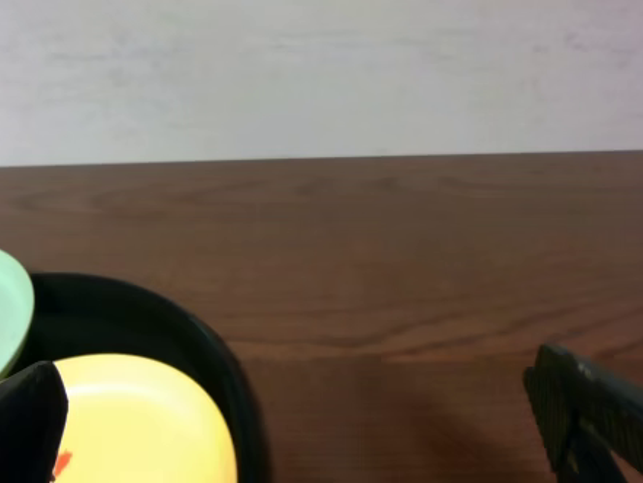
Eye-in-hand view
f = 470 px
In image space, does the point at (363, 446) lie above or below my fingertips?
Below.
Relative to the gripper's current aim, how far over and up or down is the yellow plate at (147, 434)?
7.7 cm to the left, 14.8 cm down.
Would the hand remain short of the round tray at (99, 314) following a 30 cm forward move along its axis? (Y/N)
N.
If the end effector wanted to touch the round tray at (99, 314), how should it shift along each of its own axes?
14.2 cm to the left, 14.4 cm down, 22.3 cm forward.
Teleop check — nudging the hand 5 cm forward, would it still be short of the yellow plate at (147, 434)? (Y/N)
Y.
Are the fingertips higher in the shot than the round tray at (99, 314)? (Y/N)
N.
